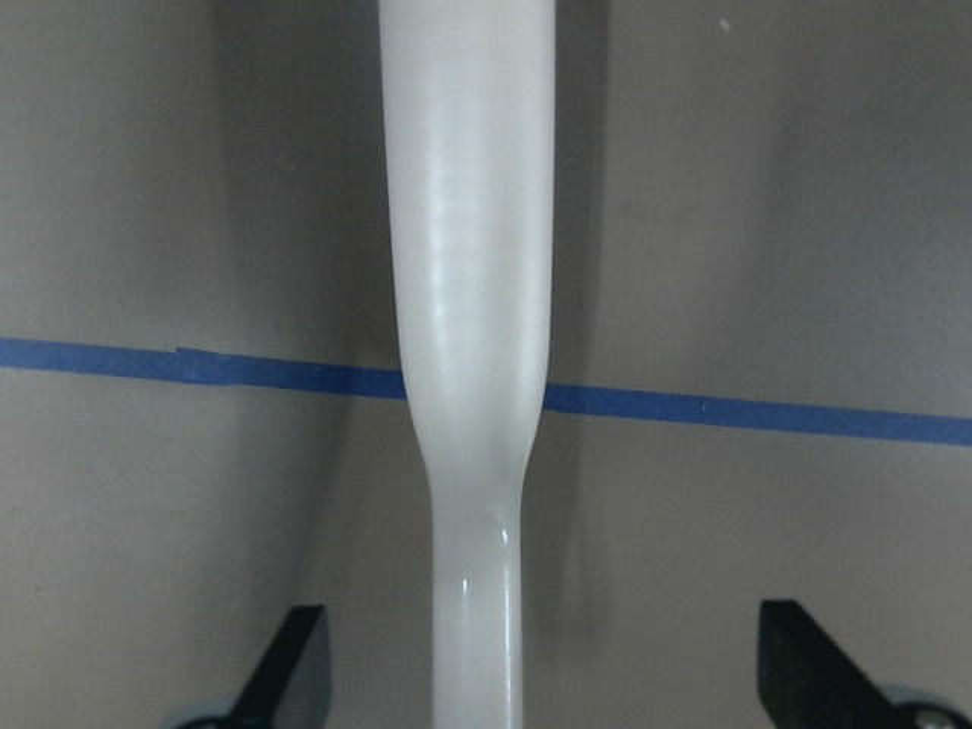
[INFO] the white brush handle at pixel (467, 64) left-right offset: left: 1.7 centimeters
[INFO] the white brush handle at pixel (467, 64) depth estimate: 14.9 centimeters
[INFO] up-down alignment to the white brush handle at pixel (467, 64), tool frame: up: 12.3 centimeters
